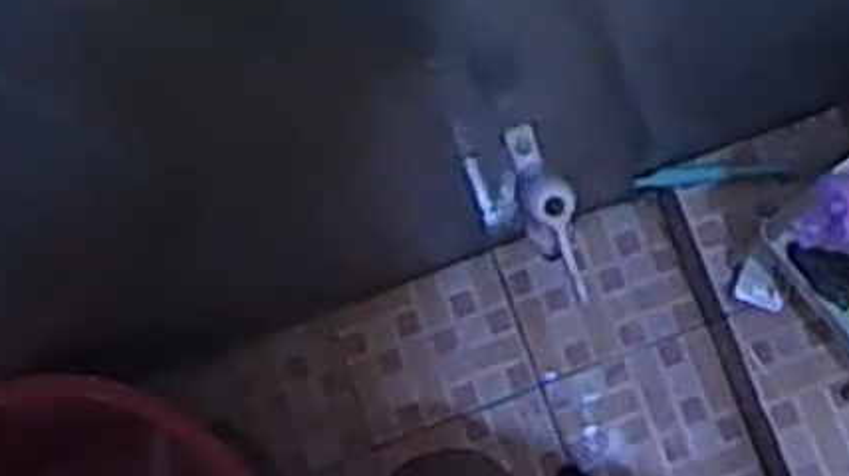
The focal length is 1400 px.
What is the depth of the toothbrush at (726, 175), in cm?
152.2
